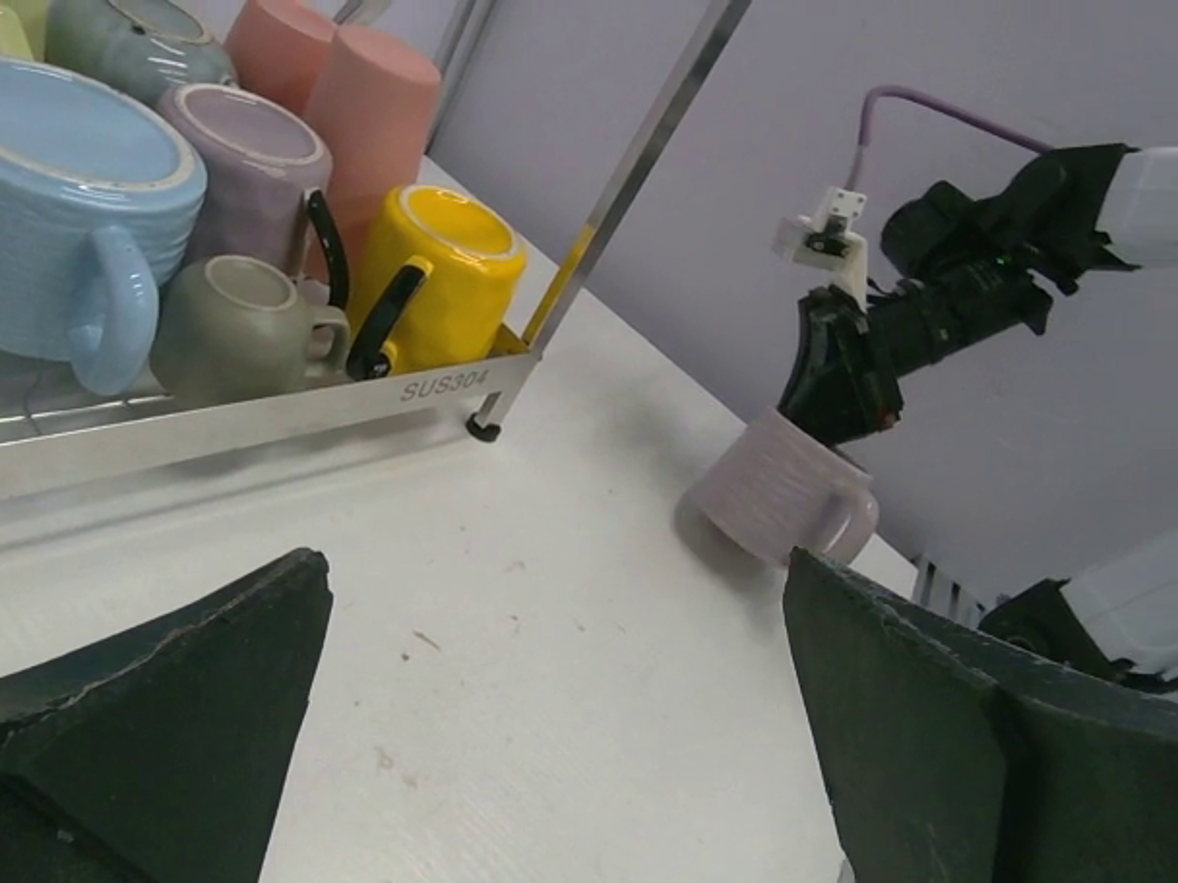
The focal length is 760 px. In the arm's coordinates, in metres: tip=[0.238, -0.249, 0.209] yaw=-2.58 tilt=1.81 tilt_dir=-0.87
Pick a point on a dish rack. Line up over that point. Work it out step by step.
Dish rack: pixel (47, 440)
Where the gripper would land: below the image
Gap right in the image ≈ -0.140 m
Gap up in the image ≈ 0.107 m
Image right, in the arm's axes = (cos(yaw), sin(yaw)) = (cos(-2.58), sin(-2.58)) = (-0.846, -0.533)
Image up, in the arm's axes = (-sin(yaw), cos(yaw)) = (0.533, -0.846)
Move = gap right × image right + gap up × image up = -0.140 × (-0.846, -0.533) + 0.107 × (0.533, -0.846) = (0.175, -0.016) m
Target = tip + move = (0.238, -0.249) + (0.175, -0.016) = (0.413, -0.265) m
Length of the move = √(0.175² + (-0.016)²) = 0.176 m
Lined up already (within 0.02 m)? 0.176 ≥ 0.02, so no
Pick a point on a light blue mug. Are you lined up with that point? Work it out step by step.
Light blue mug: pixel (68, 184)
Where the gripper would land: below the image
Gap right in the image ≈ -0.172 m
Gap up in the image ≈ 0.165 m
Image right, in the arm's axes = (cos(yaw), sin(yaw)) = (cos(-2.58), sin(-2.58)) = (-0.846, -0.533)
Image up, in the arm's axes = (-sin(yaw), cos(yaw)) = (0.533, -0.846)
Move = gap right × image right + gap up × image up = -0.172 × (-0.846, -0.533) + 0.165 × (0.533, -0.846) = (0.233, -0.048) m
Target = tip + move = (0.238, -0.249) + (0.233, -0.048) = (0.471, -0.297) m
Length of the move = √(0.233² + (-0.048)²) = 0.238 m
Lined up (within 0.02 m)? 0.238 ≥ 0.02, so no
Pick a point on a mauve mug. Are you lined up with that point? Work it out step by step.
Mauve mug: pixel (779, 492)
Where the gripper would land: below the image
Gap right in the image ≈ 0.222 m
Gap up in the image ≈ 0.304 m
Image right, in the arm's axes = (cos(yaw), sin(yaw)) = (cos(-2.58), sin(-2.58)) = (-0.846, -0.533)
Image up, in the arm's axes = (-sin(yaw), cos(yaw)) = (0.533, -0.846)
Move = gap right × image right + gap up × image up = 0.222 × (-0.846, -0.533) + 0.304 × (0.533, -0.846) = (-0.026, -0.376) m
Target = tip + move = (0.238, -0.249) + (-0.026, -0.376) = (0.212, -0.625) m
Length of the move = √((-0.026)² + (-0.376)²) = 0.377 m
Lined up (within 0.02 m)? 0.377 ≥ 0.02, so no
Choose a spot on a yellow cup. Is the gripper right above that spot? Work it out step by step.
Yellow cup: pixel (438, 272)
Where the gripper would land: below the image
Gap right in the image ≈ -0.041 m
Gap up in the image ≈ 0.255 m
Image right, in the arm's axes = (cos(yaw), sin(yaw)) = (cos(-2.58), sin(-2.58)) = (-0.846, -0.533)
Image up, in the arm's axes = (-sin(yaw), cos(yaw)) = (0.533, -0.846)
Move = gap right × image right + gap up × image up = -0.041 × (-0.846, -0.533) + 0.255 × (0.533, -0.846) = (0.171, -0.194) m
Target = tip + move = (0.238, -0.249) + (0.171, -0.194) = (0.409, -0.443) m
Length of the move = √(0.171² + (-0.194)²) = 0.259 m
Lined up (within 0.02 m)? 0.259 ≥ 0.02, so no
